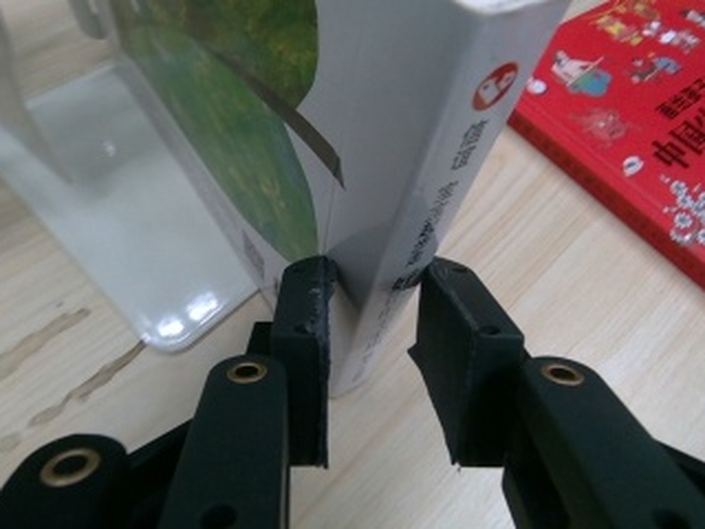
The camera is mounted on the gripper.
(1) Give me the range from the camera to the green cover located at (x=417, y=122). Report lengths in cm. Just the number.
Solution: 6.1
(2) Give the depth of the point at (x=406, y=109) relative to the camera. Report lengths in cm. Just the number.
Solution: 6.2
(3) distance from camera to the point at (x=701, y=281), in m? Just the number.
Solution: 0.193
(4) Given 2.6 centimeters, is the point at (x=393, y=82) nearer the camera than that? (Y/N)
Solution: N
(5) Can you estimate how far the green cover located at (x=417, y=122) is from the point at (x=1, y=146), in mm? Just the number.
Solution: 199
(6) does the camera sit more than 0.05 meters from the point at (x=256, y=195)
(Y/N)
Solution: Y
